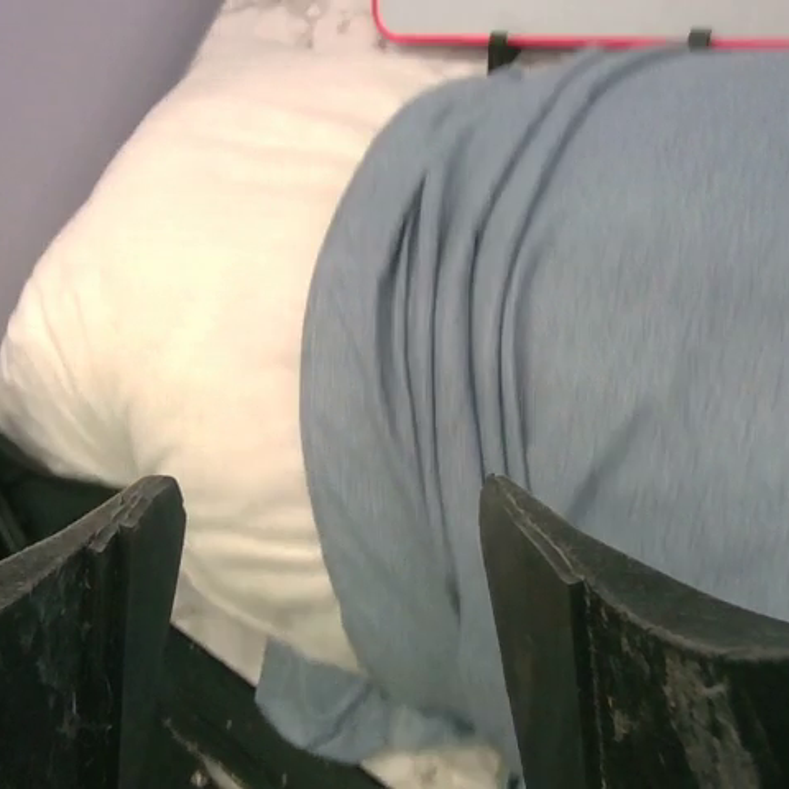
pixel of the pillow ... column 179, row 347
